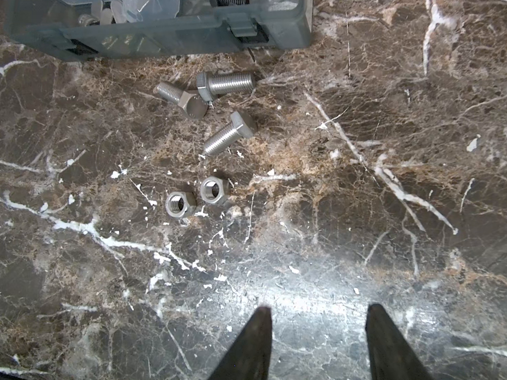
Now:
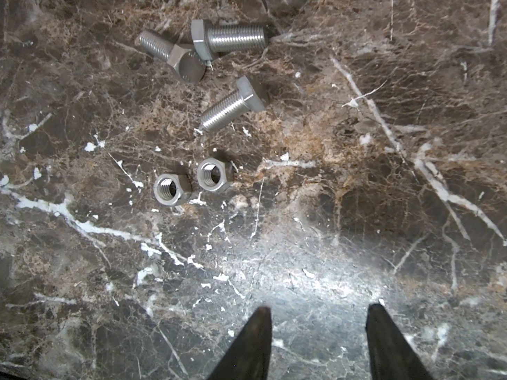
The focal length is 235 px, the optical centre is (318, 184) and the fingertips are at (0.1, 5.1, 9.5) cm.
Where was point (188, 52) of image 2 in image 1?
[194, 96]
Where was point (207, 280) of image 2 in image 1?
[209, 281]
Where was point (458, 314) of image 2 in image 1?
[422, 297]
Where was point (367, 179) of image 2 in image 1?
[338, 185]
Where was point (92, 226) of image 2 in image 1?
[114, 241]
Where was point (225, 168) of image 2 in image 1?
[223, 184]
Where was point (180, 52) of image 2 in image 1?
[187, 96]
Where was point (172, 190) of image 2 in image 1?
[180, 205]
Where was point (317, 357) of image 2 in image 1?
[304, 346]
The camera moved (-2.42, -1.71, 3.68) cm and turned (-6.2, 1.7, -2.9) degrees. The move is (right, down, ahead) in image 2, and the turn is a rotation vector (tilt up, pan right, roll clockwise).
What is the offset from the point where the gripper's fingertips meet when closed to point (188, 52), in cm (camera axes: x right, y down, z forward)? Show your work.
Match in image 1: (194, 96)
Lens distortion: small
Without the rotation = (194, 96) rotated by (6.2, -1.7, 2.9) degrees = (184, 57)
Shift in y = 57 - 52 = 5 px, too small to triangulate
Depth ≈ 16.7 cm
Right of the camera ≈ -9.3 cm
Down from the camera ≈ -8.8 cm
From the fingertips = (right, down, depth) - fingertips = (-9.3, -8.8, 16.7) - (0.1, 5.1, 9.5) = (-9.4, -13.9, 7.2) cm
If I closed now, would that point be between the fingertips? no
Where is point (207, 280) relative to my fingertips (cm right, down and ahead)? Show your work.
Match in image 1: (209, 281)
Lens distortion: small
Without the rotation = (209, 281) rotated by (6.2, -1.7, 2.9) degrees = (201, 248)
Shift in y = 248 - 280 = -32 px
Pixels from centre = 248 - 184 = 64 px
Depth = (focal length · move down - pixels from centre · move ahead) / shift = (235 · (-1.71) - 64 · 3.68) / (-32) = (-401.85 - 235.52) / (-32) = -637.37 / (-32) = 19.9 cm
Right of the camera ≈ -9.4 cm
Down from the camera ≈ 7.5 cm
From the fingertips = (right, down, depth) - fingertips = (-9.4, 7.5, 19.9) - (0.1, 5.1, 9.5) = (-9.5, 2.4, 10.4) cm
If I closed now, would that point be between the fingertips? no
